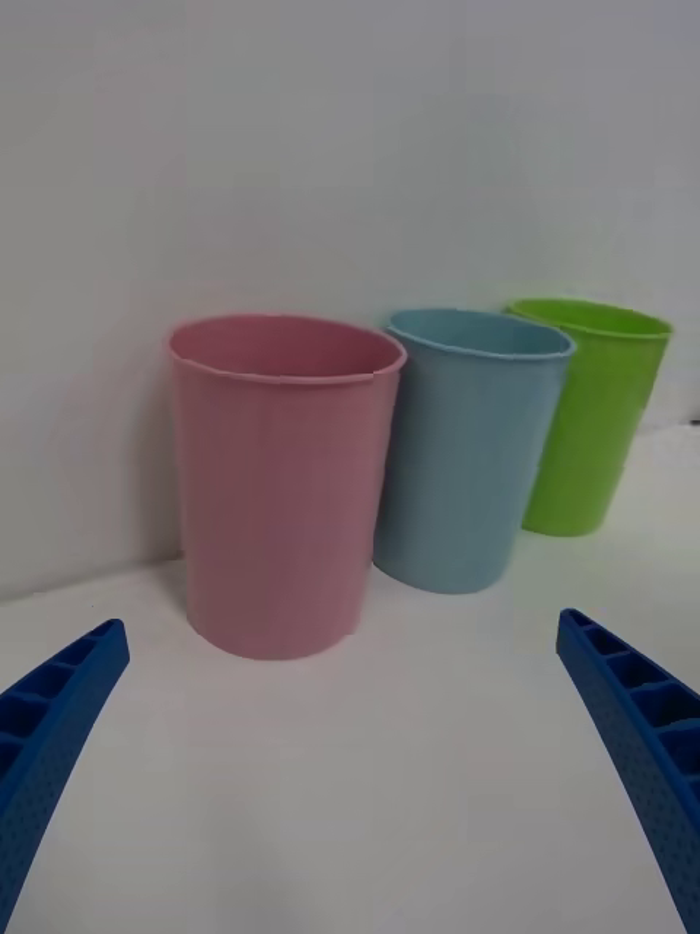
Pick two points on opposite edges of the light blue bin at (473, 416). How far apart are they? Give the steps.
Physical span ≈ 26.4 cm
Opposite edges: (464, 592), (482, 312)
Apparent span = √((482 - 464)² + (592 - 312)²) = 281 px
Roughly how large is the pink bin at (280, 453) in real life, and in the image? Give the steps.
Physical span ≈ 26.6 cm
Opposite edges: (287, 315), (287, 657)
Apparent span = 657 - 315 = 342 px
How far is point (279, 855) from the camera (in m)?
0.31
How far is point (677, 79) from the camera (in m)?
0.61
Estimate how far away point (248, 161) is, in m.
0.42
